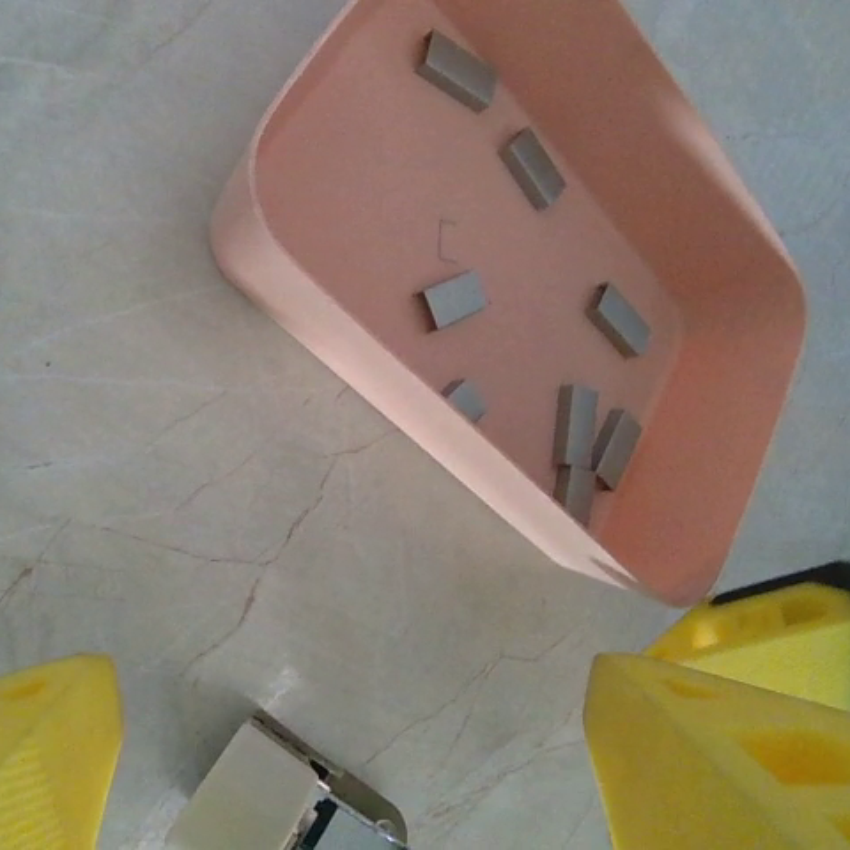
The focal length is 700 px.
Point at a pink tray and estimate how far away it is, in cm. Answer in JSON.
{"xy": [376, 381], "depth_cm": 17.5}
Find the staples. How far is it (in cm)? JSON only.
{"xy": [455, 298], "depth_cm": 20.8}
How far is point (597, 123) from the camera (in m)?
0.223
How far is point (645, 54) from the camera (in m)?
0.200
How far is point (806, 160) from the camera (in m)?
0.330
